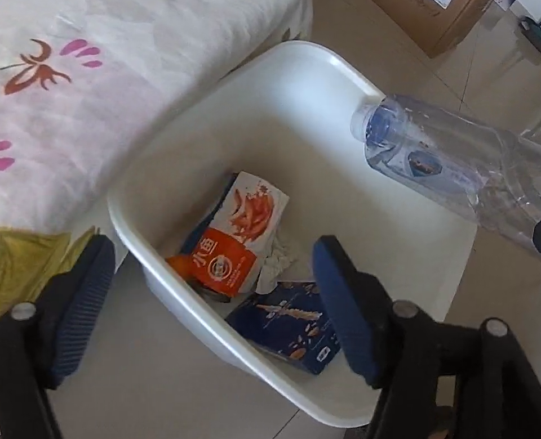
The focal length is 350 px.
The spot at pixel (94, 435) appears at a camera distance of 314 millimetres.
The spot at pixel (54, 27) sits 131 millimetres from the camera.
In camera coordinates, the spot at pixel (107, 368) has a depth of 348 millimetres.
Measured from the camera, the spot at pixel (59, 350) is 65 millimetres away.
